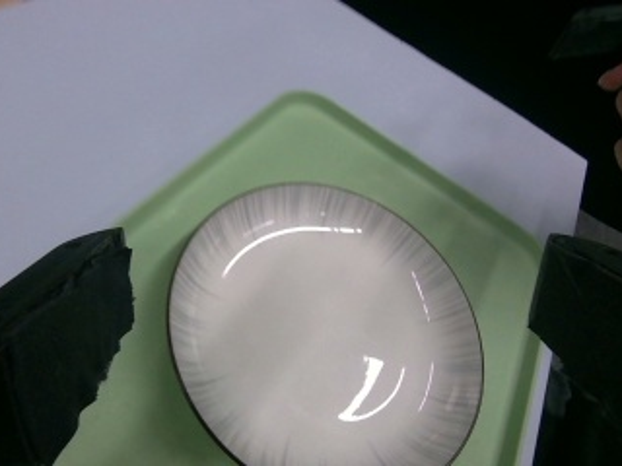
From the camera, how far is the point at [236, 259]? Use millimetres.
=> Around 253 millimeters.
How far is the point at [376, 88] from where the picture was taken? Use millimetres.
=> 429 millimeters.
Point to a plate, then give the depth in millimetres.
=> [325, 325], 258 millimeters
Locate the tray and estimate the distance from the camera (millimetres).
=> [308, 136], 353 millimeters
